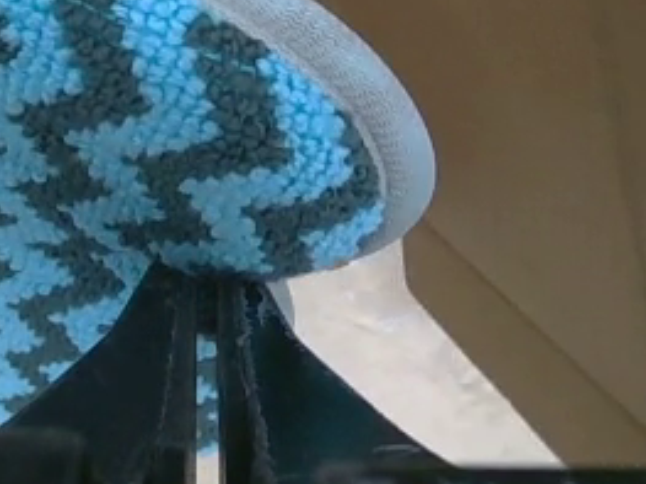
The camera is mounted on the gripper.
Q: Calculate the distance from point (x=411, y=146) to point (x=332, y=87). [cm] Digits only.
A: 1.4
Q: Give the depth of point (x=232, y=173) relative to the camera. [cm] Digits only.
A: 10.6
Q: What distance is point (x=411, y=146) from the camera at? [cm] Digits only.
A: 10.9
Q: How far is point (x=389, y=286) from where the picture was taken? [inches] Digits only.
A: 14.2
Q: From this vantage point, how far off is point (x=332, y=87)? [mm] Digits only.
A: 100
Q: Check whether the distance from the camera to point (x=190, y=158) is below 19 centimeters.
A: Yes
